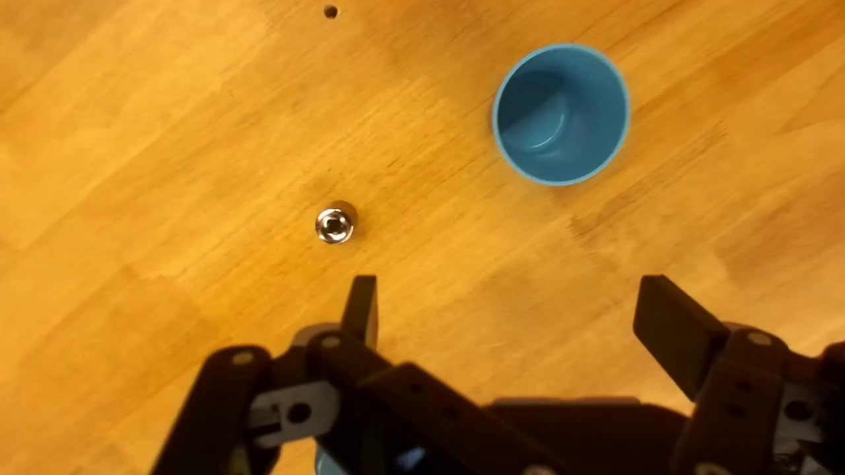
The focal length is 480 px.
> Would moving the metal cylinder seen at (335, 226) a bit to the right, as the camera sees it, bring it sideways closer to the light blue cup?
yes
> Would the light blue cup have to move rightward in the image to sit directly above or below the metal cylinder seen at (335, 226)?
no
